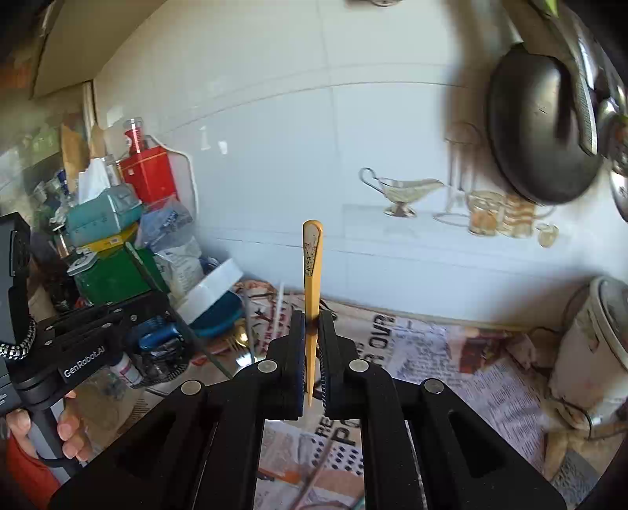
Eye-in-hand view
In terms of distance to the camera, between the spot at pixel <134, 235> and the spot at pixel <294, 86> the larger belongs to the spot at pixel <134, 235>.
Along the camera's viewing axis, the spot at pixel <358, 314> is 47 cm out.
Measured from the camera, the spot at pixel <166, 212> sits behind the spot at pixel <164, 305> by 28 cm.
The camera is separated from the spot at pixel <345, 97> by 30 cm.
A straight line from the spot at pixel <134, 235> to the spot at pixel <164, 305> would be 44 cm long.
